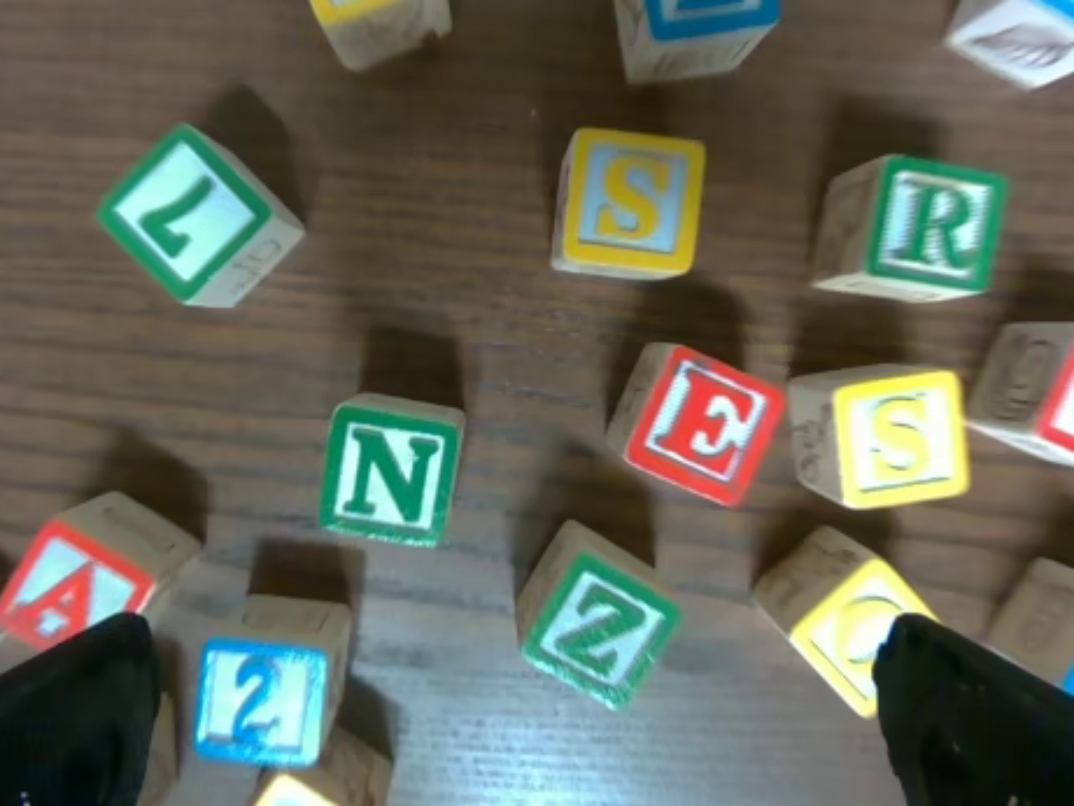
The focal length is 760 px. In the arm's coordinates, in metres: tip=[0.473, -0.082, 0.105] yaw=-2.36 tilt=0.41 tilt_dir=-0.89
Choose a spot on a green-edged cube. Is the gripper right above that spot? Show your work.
Green-edged cube: at (912, 215)
Spot straight below the gripper: (489, 495)
Gap right in the image ≈ 0.097 m
Gap up in the image ≈ 0.070 m
Image right, in the arm's axes = (cos(yaw), sin(yaw)) = (cos(-2.36), sin(-2.36)) = (-0.710, -0.704)
Image up, in the arm's axes = (-sin(yaw), cos(yaw)) = (0.704, -0.710)
Move = gap right × image right + gap up × image up = 0.097 × (-0.710, -0.704) + 0.070 × (0.704, -0.710) = (-0.020, -0.118) m
Target = tip + move = (0.473, -0.082) + (-0.020, -0.118) = (0.453, -0.200) m
Length of the move = √((-0.020)² + (-0.118)²) = 0.120 m
Lined up (within 0.02 m)? 0.120 ≥ 0.02, so no
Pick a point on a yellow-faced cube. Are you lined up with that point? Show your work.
Yellow-faced cube: at (632, 173)
Spot straight below the gripper: (489, 495)
Gap right in the image ≈ 0.031 m
Gap up in the image ≈ 0.079 m
Image right, in the arm's axes = (cos(yaw), sin(yaw)) = (cos(-2.36), sin(-2.36)) = (-0.710, -0.704)
Image up, in the arm's axes = (-sin(yaw), cos(yaw)) = (0.704, -0.710)
Move = gap right × image right + gap up × image up = 0.031 × (-0.710, -0.704) + 0.079 × (0.704, -0.710) = (0.034, -0.078) m
Target = tip + move = (0.473, -0.082) + (0.034, -0.078) = (0.507, -0.160) m
Length of the move = √(0.034² + (-0.078)²) = 0.085 m
Lined up (within 0.02 m)? 0.085 ≥ 0.02, so no
